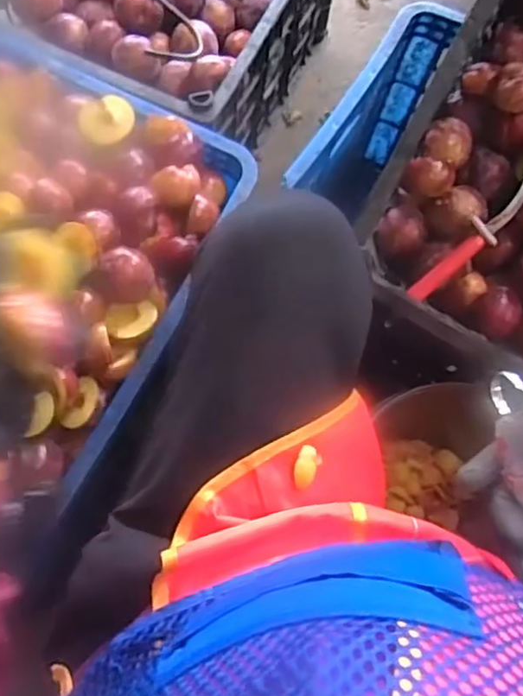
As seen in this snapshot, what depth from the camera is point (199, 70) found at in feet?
2.53

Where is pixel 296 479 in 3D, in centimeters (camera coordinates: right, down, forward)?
(2.5, 9.5, 46.7)

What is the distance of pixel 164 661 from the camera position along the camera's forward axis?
0.32 metres

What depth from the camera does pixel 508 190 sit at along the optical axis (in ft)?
2.12

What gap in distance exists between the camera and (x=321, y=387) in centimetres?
50.2

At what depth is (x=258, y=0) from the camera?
847 mm

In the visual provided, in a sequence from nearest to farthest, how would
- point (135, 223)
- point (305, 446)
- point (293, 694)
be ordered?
1. point (293, 694)
2. point (305, 446)
3. point (135, 223)

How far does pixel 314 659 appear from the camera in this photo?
0.858 ft

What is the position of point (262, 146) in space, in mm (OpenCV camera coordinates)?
(1, -344, 1072)

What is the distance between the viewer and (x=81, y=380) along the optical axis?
56.2 centimetres

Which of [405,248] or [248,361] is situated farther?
[405,248]

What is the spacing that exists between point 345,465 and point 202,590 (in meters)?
0.15

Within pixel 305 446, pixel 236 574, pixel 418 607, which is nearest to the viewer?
pixel 418 607

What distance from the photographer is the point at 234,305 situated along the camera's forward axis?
48.4cm

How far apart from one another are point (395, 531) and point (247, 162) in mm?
413

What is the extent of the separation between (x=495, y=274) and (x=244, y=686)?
501mm

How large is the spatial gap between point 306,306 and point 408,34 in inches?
19.19

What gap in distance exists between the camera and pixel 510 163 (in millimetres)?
643

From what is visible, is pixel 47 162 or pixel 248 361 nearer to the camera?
pixel 248 361

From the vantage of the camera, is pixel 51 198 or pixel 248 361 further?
pixel 51 198

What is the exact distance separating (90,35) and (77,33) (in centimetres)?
1.6

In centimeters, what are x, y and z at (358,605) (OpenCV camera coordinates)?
(4.3, 11.4, 28.8)

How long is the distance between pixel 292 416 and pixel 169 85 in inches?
20.30
